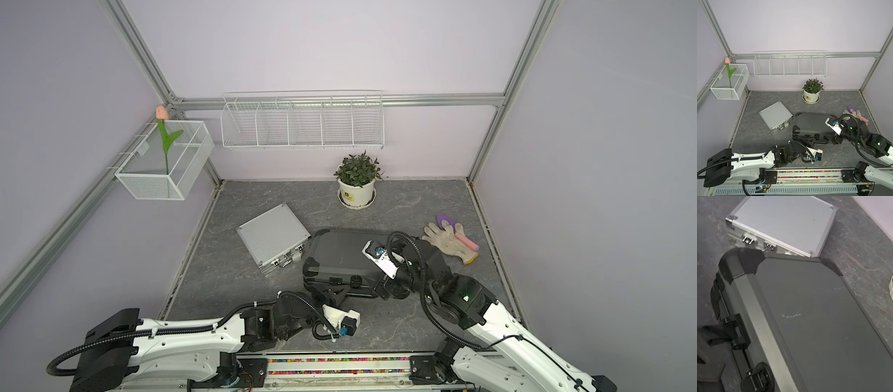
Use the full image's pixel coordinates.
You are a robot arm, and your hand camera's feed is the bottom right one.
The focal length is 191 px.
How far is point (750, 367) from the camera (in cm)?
20.9
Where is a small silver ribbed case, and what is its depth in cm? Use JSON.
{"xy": [784, 226], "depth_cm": 42.9}
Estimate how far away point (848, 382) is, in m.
0.221
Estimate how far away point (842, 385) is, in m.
0.213
